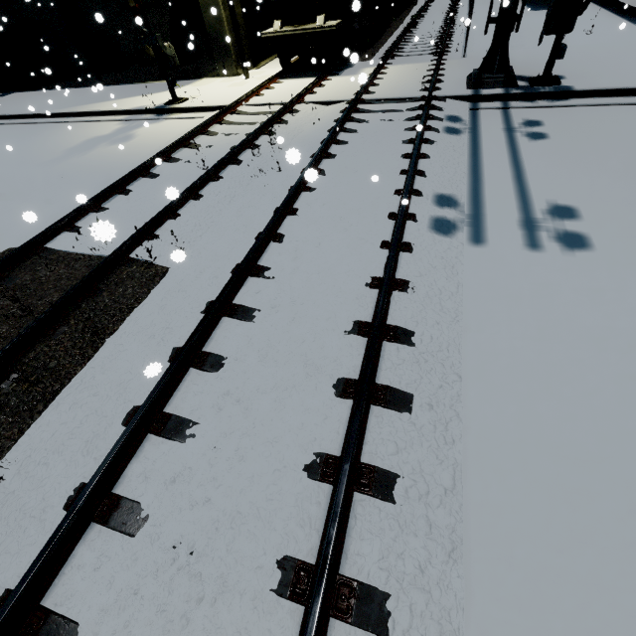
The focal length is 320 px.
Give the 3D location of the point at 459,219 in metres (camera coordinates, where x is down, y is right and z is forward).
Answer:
(-1.65, 2.36, 5.30)

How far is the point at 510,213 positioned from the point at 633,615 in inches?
200

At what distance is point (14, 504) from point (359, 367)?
3.47 metres

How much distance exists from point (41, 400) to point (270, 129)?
7926 mm

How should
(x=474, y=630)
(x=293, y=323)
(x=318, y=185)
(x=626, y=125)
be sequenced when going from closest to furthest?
(x=474, y=630), (x=293, y=323), (x=318, y=185), (x=626, y=125)

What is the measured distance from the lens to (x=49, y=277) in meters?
5.47

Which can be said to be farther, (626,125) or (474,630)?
(626,125)

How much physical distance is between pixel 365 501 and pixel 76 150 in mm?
13446

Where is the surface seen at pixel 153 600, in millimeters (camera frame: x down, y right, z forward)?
(2072, -1205, 2330)

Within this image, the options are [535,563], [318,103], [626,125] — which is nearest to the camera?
[535,563]

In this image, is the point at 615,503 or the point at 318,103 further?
the point at 318,103

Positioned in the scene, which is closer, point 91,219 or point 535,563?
point 535,563

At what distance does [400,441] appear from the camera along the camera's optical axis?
290 cm

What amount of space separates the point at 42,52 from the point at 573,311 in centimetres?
2513

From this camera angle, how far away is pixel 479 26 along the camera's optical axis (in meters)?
16.6

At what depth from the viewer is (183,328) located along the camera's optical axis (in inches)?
163

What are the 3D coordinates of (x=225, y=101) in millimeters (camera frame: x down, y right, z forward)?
(-7668, -3296, 11281)

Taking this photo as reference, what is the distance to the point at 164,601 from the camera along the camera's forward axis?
2.31 metres

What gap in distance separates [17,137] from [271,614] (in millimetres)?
17851

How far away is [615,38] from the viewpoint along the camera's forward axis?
516 inches

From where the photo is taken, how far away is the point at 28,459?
3236mm

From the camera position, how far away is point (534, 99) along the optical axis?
28.2 ft

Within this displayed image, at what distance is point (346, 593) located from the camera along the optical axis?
7.14ft
